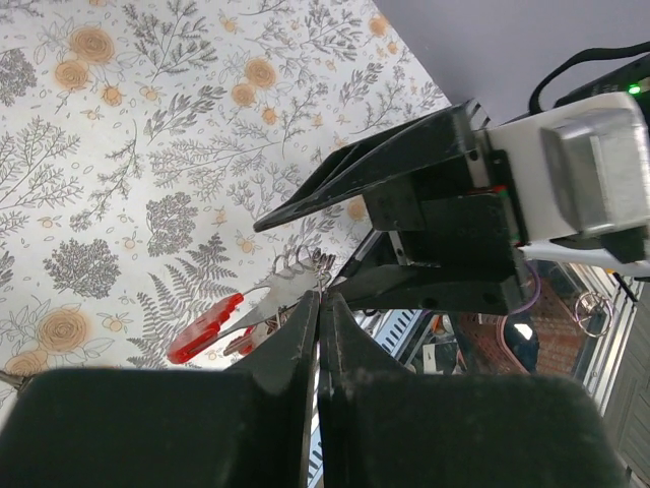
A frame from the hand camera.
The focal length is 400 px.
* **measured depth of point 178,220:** 424 millimetres
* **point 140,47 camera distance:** 429 millimetres
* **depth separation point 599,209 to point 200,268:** 288 millimetres
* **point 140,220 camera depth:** 407 millimetres
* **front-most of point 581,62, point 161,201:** point 161,201
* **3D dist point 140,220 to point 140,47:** 193 millimetres
